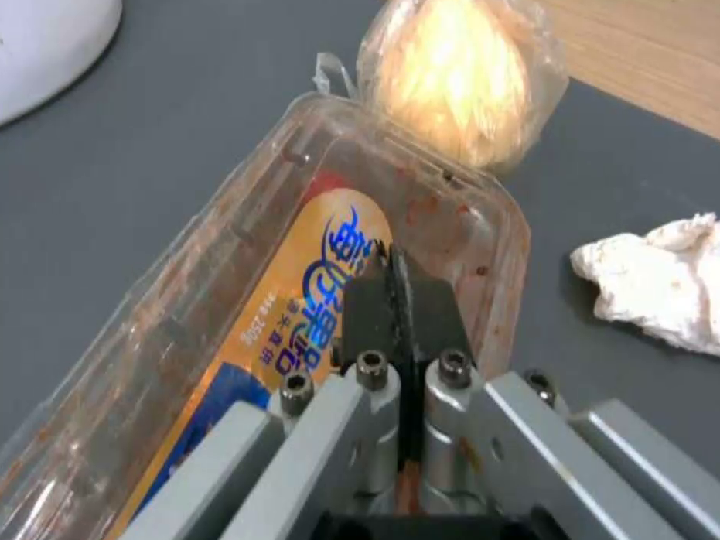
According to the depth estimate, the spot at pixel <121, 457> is 12.1 cm from the camera.
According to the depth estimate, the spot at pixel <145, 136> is 19.0 cm from the camera.
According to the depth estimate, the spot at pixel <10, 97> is 18.2 cm from the camera.
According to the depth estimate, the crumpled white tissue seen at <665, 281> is 14.8 cm from the camera.
